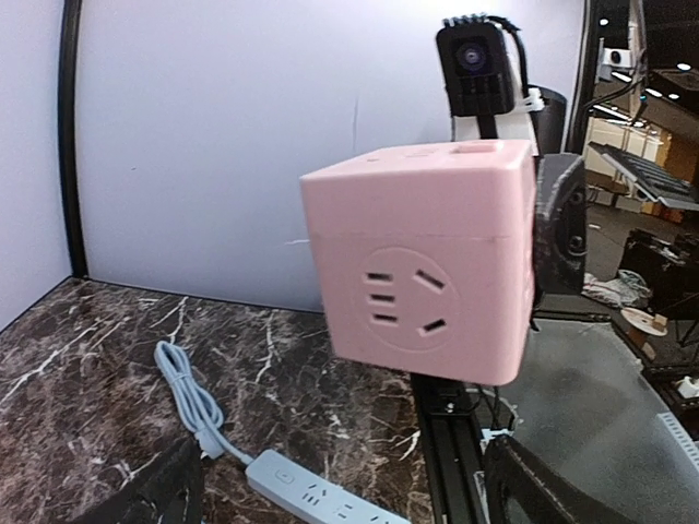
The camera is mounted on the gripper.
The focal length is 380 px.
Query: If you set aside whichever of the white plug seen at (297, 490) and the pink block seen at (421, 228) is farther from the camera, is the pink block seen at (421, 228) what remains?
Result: Yes
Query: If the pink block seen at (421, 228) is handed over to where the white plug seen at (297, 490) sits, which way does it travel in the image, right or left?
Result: Left
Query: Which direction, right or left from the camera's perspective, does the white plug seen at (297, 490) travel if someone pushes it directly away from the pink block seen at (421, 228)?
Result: Left
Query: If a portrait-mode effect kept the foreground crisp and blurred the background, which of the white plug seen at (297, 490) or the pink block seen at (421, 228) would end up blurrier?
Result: The white plug
